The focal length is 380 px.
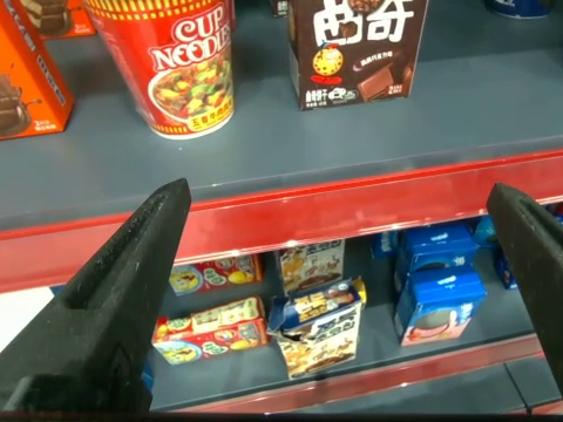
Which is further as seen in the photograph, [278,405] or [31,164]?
[278,405]

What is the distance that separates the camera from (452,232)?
55.6cm

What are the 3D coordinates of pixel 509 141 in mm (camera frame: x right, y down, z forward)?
(159, -49, 256)

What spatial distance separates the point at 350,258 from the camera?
2.232 feet

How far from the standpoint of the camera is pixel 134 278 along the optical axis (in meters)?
0.088

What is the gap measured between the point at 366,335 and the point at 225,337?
0.728 ft

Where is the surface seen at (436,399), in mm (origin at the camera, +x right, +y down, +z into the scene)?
(259, 313, 612)

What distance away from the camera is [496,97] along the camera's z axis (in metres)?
0.295

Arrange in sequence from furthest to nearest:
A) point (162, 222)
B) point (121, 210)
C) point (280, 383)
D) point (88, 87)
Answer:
point (280, 383) → point (88, 87) → point (121, 210) → point (162, 222)

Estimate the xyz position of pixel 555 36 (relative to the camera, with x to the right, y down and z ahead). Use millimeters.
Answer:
(276, -176, 365)

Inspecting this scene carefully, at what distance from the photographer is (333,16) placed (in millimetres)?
248

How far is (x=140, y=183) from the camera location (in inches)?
9.79

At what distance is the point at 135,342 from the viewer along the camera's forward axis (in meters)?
0.088

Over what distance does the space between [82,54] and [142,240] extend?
0.353 metres

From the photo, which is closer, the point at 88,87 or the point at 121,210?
the point at 121,210

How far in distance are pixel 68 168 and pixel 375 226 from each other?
0.683 feet

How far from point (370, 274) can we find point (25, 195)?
1.756ft

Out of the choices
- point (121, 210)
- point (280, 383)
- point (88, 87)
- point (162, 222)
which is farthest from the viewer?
point (280, 383)

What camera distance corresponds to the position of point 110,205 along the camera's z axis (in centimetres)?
23.9

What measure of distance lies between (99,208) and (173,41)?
0.107 metres

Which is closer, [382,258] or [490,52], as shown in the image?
[490,52]

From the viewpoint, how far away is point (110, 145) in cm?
27.7

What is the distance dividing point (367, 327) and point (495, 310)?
0.225 meters
